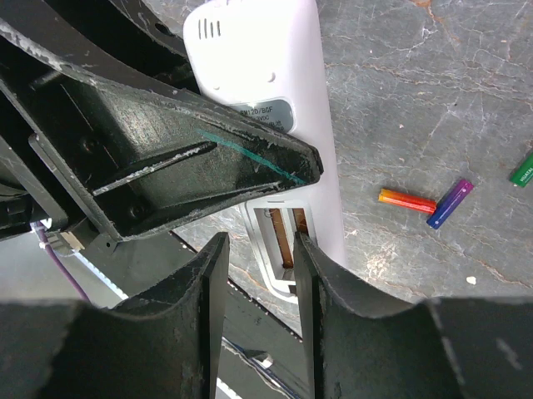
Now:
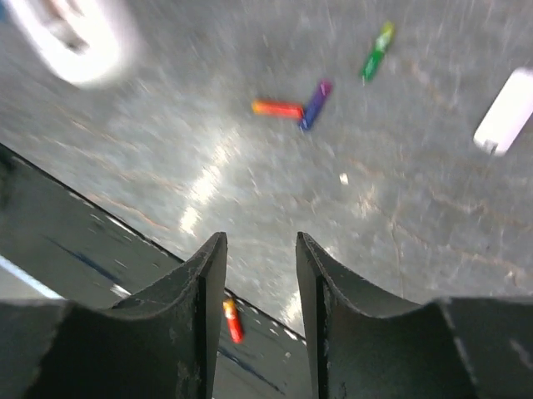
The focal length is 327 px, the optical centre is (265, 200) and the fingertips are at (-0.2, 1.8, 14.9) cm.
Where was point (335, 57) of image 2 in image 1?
[482, 155]
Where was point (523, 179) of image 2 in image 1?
out of view
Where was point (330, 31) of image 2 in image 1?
[480, 127]
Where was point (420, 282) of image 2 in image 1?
out of view
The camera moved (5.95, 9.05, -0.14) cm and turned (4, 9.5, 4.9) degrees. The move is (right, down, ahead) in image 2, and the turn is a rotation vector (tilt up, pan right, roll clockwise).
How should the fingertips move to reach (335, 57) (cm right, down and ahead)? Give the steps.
Match in image 1: (482, 155)
Lens distortion: small
With the camera's turn undone = (482, 155) rotated by (-4, -9.5, -4.9) degrees = (407, 167)
Shift in y = 167 − 57 = 110 px
Pixels from centre = 167 − 200 = -33 px
Depth = (focal length × move down − pixels from centre × move ahead) ÷ shift = (327 × 9.05 − (-33) × (-0.14)) ÷ 110 = (2959.35 − 4.62) ÷ 110 = 2954.73 ÷ 110 = 26.9 cm
Right of the camera = (x − centre x) × depth ÷ focal length = (335 − 265) × 26.9 ÷ 327 = 5.8 cm
Down from the camera = (y − centre y) × depth ÷ focal length = (57 − 200) × 26.9 ÷ 327 = -11.8 cm
Offset = (right, down, depth) − fingertips = (5.8, -11.8, 26.9) − (-0.2, 1.8, 14.9) = (6.0, -13.6, 12.0) cm
Between the fingers? no
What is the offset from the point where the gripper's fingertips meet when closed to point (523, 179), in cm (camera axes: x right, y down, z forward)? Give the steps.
Match in image 1: out of view, so can't triangulate
Estimated depth ≈ 25.4 cm
Right of the camera ≈ 20.4 cm
Down from the camera ≈ -1.6 cm
Offset = (right, down, depth) − fingertips = (20.4, -1.6, 25.4) − (-0.2, 1.8, 14.9) = (20.6, -3.4, 10.5) cm
Between the fingers? no
